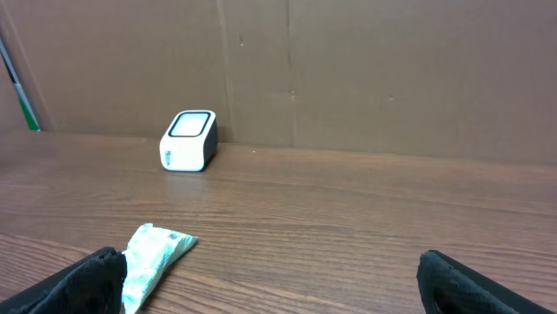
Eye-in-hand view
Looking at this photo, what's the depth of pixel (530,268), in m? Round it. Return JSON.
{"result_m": 0.32}

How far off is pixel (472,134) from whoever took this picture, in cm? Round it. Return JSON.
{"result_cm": 55}

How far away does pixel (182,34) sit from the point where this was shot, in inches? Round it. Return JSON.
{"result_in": 25}

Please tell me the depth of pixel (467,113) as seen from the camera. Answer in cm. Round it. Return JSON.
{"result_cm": 53}

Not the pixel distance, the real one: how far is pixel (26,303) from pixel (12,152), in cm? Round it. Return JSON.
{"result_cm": 90}

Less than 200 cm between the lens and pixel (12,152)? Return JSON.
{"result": true}

